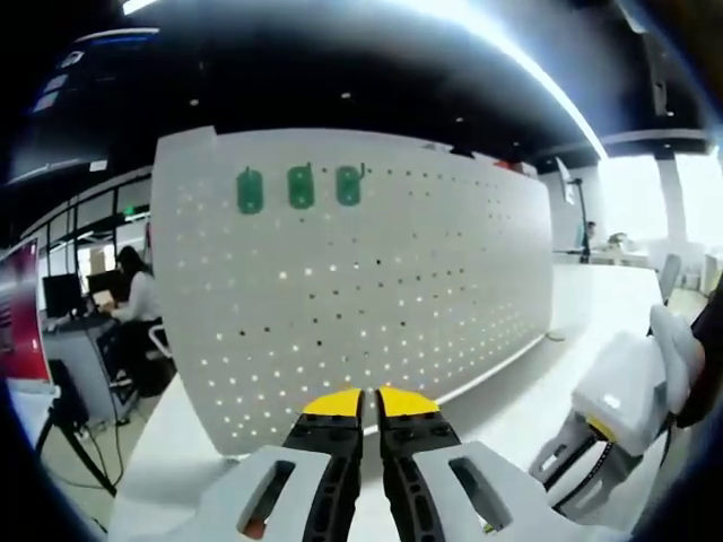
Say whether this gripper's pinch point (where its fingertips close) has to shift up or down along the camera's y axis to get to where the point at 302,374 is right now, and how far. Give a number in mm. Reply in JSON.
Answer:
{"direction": "down", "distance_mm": 56}

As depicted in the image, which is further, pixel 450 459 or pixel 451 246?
pixel 451 246

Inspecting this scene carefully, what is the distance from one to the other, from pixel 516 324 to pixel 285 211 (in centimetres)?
43.9

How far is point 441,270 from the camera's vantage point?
0.985ft

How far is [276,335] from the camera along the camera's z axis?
227mm

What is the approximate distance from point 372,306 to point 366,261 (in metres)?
0.051

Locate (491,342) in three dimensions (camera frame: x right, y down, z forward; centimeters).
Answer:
(21.7, 11.5, 36.3)

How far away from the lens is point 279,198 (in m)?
0.216

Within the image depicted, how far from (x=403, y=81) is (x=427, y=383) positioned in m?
2.684

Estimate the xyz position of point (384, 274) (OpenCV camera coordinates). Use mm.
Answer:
(20, -1, 268)

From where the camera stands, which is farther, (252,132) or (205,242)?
(252,132)

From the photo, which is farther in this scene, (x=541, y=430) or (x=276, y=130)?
(x=276, y=130)

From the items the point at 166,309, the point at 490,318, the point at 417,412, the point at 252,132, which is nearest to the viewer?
the point at 417,412

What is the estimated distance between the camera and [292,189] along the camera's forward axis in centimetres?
22.0

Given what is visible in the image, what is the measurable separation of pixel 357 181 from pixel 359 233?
58 mm

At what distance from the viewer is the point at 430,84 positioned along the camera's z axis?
6.212ft

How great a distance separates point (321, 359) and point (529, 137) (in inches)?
177.39

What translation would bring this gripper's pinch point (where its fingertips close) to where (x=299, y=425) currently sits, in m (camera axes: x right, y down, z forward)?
(-0.021, 0.001, -0.055)

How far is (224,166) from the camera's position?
19.0 centimetres

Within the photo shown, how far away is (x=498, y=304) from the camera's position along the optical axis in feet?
1.179

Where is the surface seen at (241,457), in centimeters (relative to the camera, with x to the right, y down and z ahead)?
(-16.3, 23.7, 21.3)

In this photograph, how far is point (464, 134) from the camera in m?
2.908

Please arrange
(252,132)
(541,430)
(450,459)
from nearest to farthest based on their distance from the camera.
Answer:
(450,459), (541,430), (252,132)

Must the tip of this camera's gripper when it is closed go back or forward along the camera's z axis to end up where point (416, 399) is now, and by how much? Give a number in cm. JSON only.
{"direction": "back", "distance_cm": 3.6}

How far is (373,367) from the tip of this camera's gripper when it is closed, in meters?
0.161

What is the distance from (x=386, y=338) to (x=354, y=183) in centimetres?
18.0

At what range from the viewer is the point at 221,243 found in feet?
0.650
